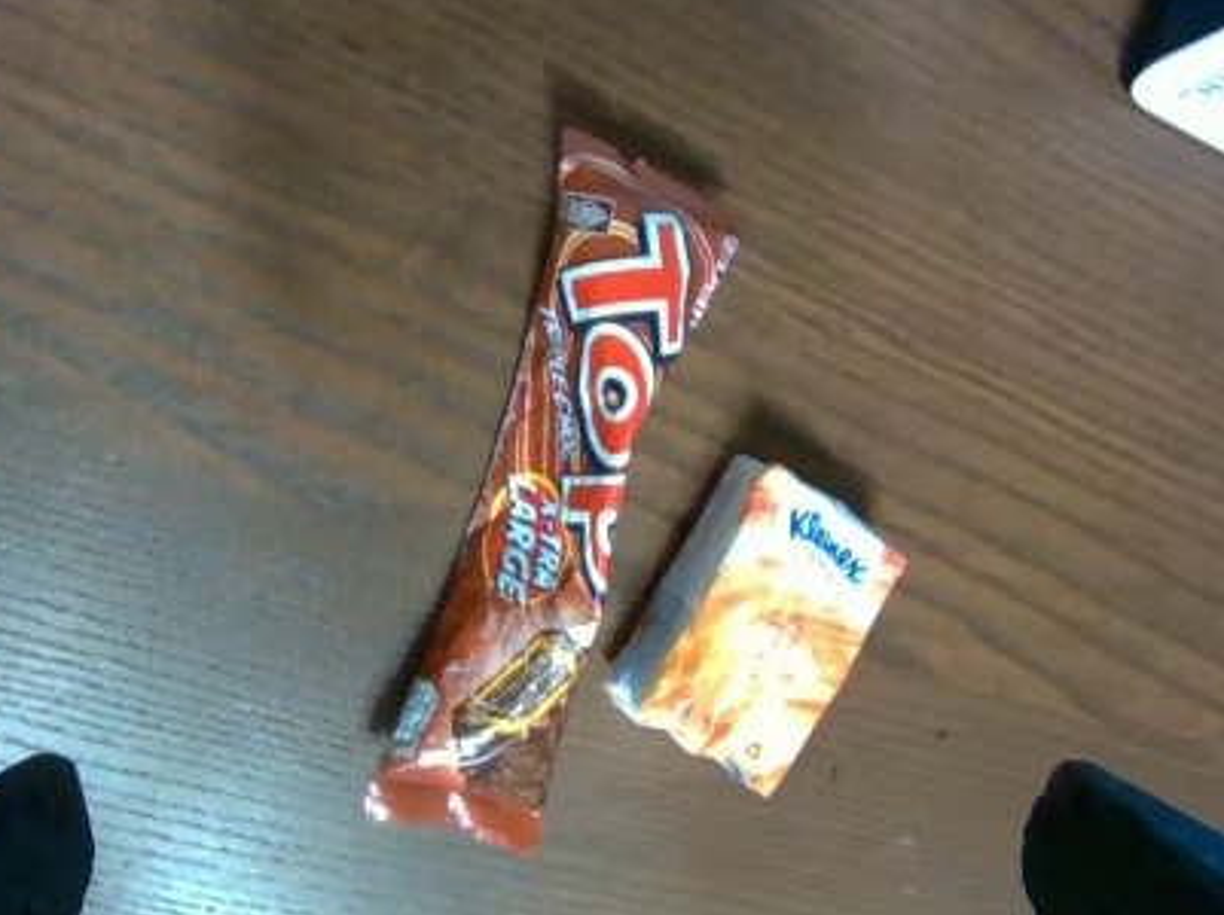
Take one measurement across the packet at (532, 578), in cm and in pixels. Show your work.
Real size ≈ 17.0 cm
Endpoints: (458, 828), (655, 171)
Size in pixels = √((655 − 458)² + (828 − 171)²) = 686 px
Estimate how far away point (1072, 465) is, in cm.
31.0
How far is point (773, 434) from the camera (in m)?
0.28
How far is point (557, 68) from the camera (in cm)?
24.7
